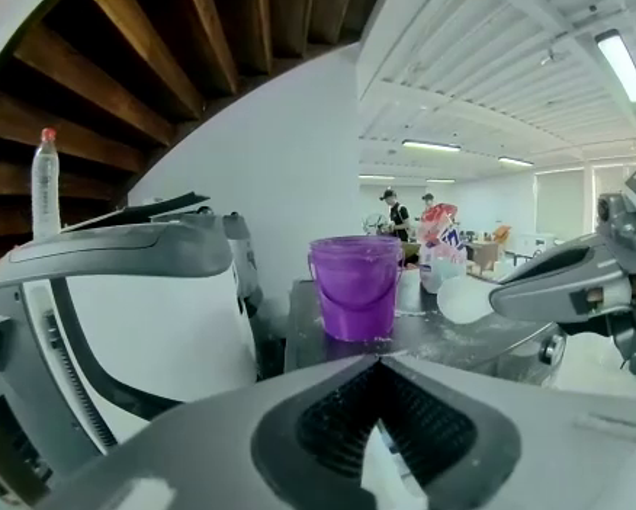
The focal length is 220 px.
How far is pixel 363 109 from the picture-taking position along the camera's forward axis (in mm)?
2591

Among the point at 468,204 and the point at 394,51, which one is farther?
the point at 468,204

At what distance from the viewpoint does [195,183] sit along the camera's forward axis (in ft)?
4.66

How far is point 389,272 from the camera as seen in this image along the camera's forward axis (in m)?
0.33

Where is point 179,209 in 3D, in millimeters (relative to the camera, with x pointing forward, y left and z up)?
(535, 355, 109)

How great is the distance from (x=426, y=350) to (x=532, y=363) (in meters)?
0.20

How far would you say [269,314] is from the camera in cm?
170.4

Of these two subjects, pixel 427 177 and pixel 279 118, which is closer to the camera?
pixel 279 118

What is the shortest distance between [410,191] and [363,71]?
155.03 inches

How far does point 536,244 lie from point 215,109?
585.3cm

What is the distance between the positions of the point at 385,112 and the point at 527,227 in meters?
4.27

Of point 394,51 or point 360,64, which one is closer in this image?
point 394,51

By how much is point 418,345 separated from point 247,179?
4.862 ft

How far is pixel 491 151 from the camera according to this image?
3373 millimetres

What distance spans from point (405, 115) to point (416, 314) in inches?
127.10

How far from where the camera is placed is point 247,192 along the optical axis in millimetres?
1492

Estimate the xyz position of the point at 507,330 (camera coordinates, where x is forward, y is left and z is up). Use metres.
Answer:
(0.280, -0.320, -0.139)

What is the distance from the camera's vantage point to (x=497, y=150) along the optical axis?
3249mm

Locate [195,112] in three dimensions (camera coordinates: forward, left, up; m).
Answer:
(1.217, 0.815, 0.868)

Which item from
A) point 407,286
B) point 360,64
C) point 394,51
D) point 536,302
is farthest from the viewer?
point 360,64

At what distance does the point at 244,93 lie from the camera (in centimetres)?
131.0

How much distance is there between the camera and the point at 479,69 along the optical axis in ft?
4.42

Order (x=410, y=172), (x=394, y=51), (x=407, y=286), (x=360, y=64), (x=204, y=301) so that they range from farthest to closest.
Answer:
1. (x=410, y=172)
2. (x=360, y=64)
3. (x=394, y=51)
4. (x=407, y=286)
5. (x=204, y=301)
